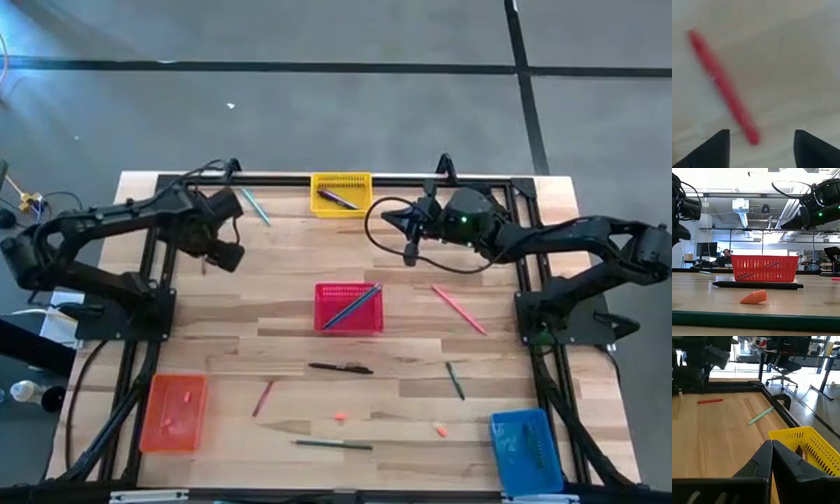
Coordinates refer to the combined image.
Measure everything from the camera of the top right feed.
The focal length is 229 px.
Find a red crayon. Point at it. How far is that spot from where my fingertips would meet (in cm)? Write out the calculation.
Where the fingertips would meet: at (766, 141), depth ≈ 11.0 cm
Red crayon: at (723, 85), depth ≈ 15.5 cm
Ahead = object depth - fingertip depth = 15.5 - 11.0 = 4.5 cm
Right of the fingertips ≈ -2.5 cm
Down from the fingertips ≈ -3.0 cm
Straight-line distance = √(ahead² + right² + down²) = √(4.5² + (-2.5)² + (-3.0)²) = 6.0 cm
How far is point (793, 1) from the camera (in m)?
0.134
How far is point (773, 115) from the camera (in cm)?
15.8
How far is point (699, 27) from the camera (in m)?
0.145
